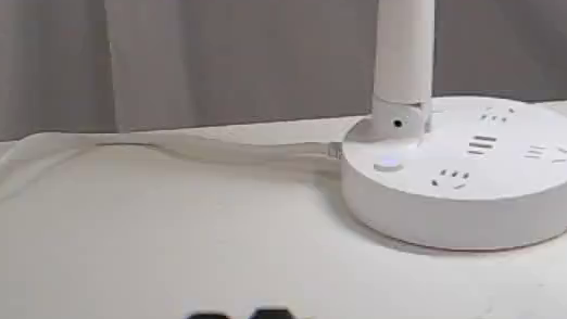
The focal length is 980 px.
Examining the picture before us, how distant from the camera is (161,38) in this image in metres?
1.462

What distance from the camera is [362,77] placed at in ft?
4.865

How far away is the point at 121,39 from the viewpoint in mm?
1461

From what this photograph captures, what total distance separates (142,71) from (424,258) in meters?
1.006

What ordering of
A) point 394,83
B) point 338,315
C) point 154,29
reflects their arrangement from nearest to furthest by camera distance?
1. point 338,315
2. point 394,83
3. point 154,29

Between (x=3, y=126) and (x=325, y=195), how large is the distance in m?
1.014

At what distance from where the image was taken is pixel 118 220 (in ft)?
1.942

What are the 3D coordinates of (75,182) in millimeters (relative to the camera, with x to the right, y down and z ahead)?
(-139, 16, 646)

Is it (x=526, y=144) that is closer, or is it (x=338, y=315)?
(x=338, y=315)

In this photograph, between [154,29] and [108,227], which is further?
[154,29]

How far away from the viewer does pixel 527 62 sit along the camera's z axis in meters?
1.516

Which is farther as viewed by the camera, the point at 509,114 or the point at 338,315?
the point at 509,114

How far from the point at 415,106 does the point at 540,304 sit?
0.477ft

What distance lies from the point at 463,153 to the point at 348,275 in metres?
0.107

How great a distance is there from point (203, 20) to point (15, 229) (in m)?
0.899

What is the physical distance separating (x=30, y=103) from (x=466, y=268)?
43.09 inches

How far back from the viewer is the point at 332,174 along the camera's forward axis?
631 mm

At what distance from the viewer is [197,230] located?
575mm

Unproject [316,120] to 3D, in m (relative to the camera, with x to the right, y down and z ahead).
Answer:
(0.024, -0.028, 0.711)

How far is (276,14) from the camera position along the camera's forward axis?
1450 mm

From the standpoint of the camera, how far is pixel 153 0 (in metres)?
1.443

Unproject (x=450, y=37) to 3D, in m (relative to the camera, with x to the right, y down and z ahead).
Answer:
(0.249, -0.184, 1.487)

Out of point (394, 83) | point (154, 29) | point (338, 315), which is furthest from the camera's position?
point (154, 29)
